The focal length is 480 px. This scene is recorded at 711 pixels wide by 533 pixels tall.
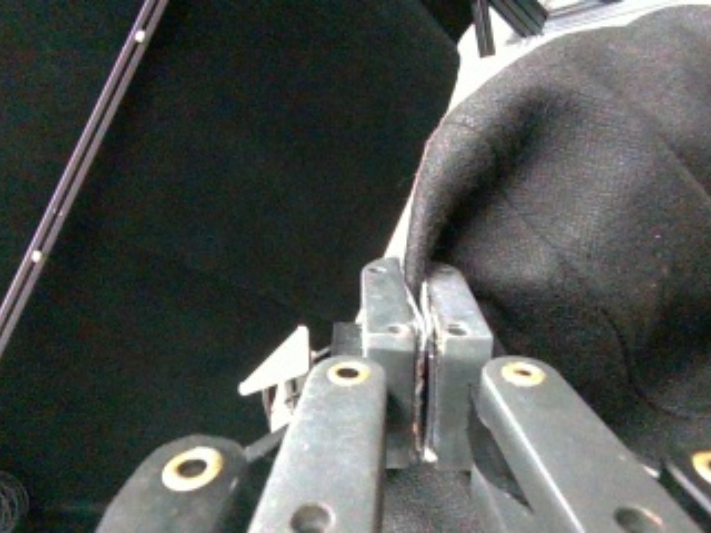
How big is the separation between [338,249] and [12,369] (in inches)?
34.64

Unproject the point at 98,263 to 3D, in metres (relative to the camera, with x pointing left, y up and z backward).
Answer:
(0.620, 0.008, -1.179)

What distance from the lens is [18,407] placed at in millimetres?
1185

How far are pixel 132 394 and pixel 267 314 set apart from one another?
41.6 cm

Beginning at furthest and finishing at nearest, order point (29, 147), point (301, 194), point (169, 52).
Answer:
1. point (301, 194)
2. point (169, 52)
3. point (29, 147)

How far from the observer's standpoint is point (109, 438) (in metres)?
1.309

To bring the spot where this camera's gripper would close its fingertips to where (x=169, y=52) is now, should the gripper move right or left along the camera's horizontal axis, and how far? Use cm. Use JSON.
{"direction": "left", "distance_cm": 44.3}

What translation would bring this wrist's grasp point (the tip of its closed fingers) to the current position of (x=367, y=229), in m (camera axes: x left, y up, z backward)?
(-0.028, 0.121, -1.393)

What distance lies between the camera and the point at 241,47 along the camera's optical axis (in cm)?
120.1

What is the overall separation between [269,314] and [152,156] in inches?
21.10

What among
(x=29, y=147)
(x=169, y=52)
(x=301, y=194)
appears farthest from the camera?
(x=301, y=194)

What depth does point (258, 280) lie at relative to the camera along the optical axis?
1.382 m

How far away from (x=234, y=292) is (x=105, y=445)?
0.533m

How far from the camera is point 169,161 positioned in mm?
1191

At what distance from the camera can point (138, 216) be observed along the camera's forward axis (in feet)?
3.913

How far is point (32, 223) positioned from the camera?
1.076m

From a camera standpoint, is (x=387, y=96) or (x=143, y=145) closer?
(x=143, y=145)

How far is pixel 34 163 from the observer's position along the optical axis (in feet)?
3.442

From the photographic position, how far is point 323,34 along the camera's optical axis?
128.7 cm

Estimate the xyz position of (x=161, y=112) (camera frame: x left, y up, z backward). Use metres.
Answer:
(0.461, 0.368, -1.154)

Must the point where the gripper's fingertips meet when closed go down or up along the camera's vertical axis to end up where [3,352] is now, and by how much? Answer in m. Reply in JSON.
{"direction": "down", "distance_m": 0.184}

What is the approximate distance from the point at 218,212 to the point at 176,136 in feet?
0.699

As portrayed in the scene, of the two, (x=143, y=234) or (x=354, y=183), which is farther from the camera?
(x=354, y=183)

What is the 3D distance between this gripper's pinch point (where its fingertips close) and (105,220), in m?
1.217

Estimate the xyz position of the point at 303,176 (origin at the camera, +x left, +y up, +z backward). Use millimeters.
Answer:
(145, 254, -1365)

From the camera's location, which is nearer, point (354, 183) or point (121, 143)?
point (121, 143)

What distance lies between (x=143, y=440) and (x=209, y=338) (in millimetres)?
339
